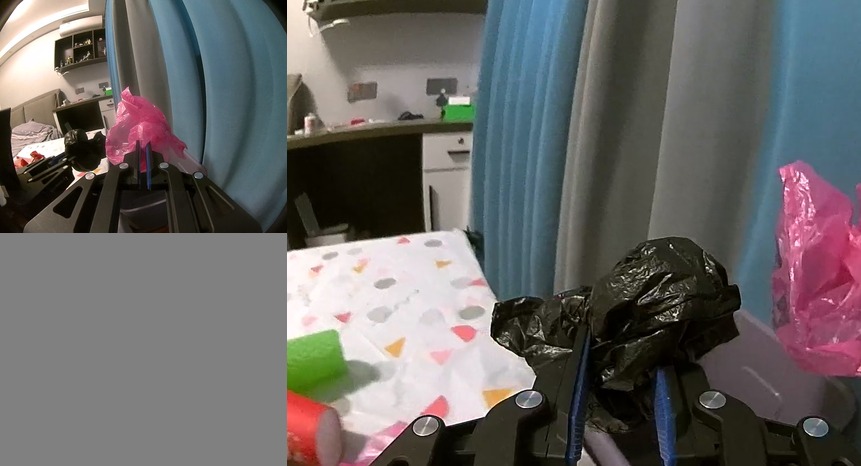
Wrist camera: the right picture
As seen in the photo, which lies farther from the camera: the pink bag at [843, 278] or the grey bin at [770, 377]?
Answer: The grey bin is further.
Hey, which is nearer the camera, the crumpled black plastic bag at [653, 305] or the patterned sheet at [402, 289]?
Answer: The crumpled black plastic bag is closer.
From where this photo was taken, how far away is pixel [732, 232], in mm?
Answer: 353 millimetres from the camera.
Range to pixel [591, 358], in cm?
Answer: Close to 10.4 centimetres.
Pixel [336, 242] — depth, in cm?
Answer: About 125.5 centimetres.
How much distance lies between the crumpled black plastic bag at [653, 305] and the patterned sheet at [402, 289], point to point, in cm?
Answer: Roughly 39.2 centimetres.
